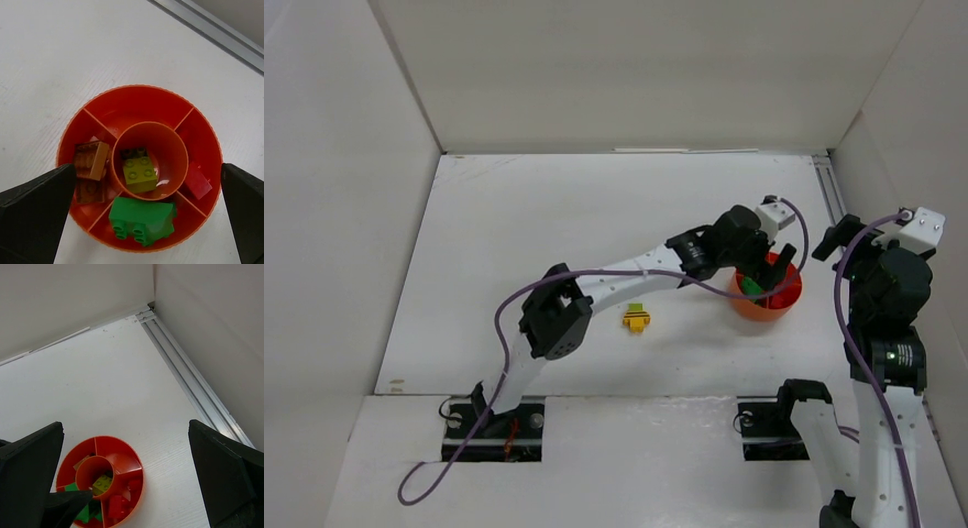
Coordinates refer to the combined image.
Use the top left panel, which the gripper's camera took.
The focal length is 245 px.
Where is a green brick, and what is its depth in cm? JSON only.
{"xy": [142, 221], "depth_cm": 18.3}
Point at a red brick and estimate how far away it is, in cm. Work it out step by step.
Location: (197, 182)
Edge pixels: (187, 186), (203, 174)
Apparent size = √((203 - 187)² + (186 - 174)²) = 20 px
True size ≈ 1.9 cm
Depth = focal length · true size / apparent size = 245 · 1.9 / 20 = 23.3 cm
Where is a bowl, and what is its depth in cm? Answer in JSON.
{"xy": [142, 91], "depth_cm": 23.4}
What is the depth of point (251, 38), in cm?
41.7
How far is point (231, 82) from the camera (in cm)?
36.4
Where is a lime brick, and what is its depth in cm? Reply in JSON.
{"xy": [140, 171], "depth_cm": 24.8}
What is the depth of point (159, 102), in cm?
25.3
